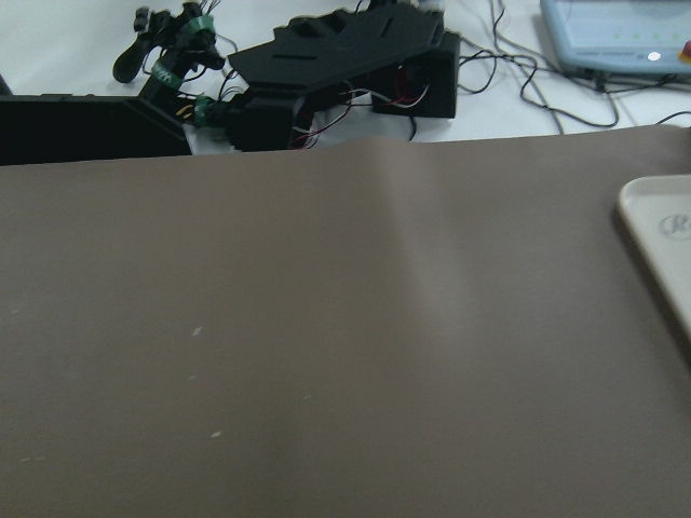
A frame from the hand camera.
the surface at column 282, row 117 / the surface at column 232, row 417 distance (centimetres): 31.8
depth margin the surface at column 259, row 186 over the surface at column 232, row 417 (centimetres): 13.4
foreground pick, the surface at column 95, row 198 vs the surface at column 296, row 328: surface at column 296, row 328
camera range to the surface at column 75, row 305 (centimetres): 38.6
depth to the surface at column 282, row 117 (centimetres): 52.1
